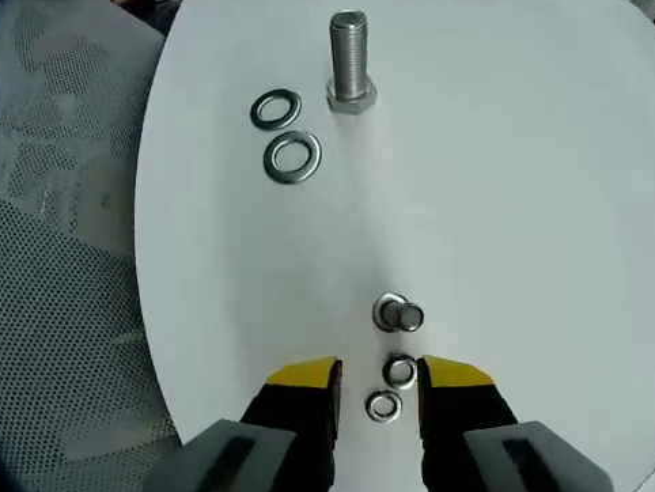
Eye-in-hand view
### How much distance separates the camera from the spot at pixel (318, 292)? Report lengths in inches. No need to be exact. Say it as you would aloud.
Six inches

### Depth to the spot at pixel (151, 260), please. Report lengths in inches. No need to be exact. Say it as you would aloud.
Seven inches

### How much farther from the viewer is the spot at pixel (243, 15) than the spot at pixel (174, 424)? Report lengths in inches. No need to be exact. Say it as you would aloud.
Three inches

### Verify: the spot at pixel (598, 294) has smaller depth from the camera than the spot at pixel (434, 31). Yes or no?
Yes

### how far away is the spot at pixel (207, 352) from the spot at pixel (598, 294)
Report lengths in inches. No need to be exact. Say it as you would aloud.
Ten inches

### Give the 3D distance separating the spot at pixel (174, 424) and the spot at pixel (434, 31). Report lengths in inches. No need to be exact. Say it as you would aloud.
Fourteen inches

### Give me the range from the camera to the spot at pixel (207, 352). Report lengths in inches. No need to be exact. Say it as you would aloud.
Six inches

